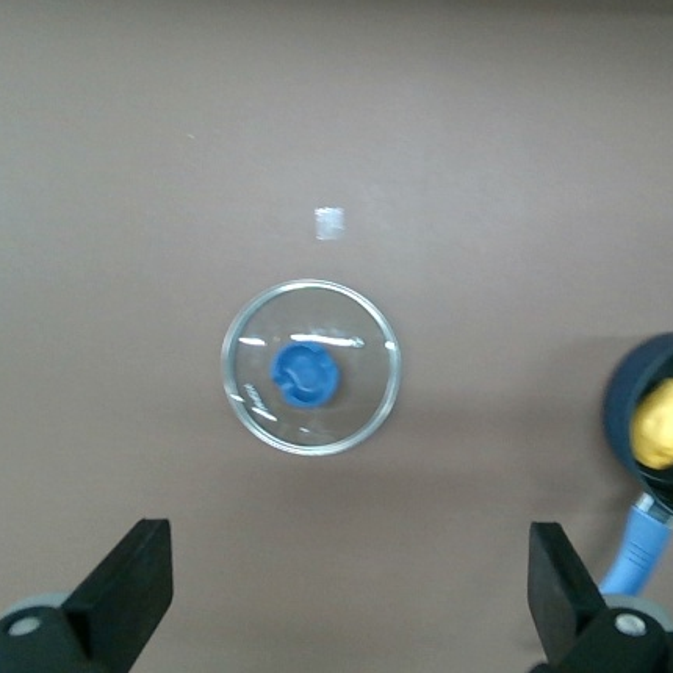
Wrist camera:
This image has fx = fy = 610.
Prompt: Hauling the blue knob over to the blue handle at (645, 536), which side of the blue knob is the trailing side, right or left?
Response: Left.

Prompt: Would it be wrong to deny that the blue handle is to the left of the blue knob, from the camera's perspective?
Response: No.

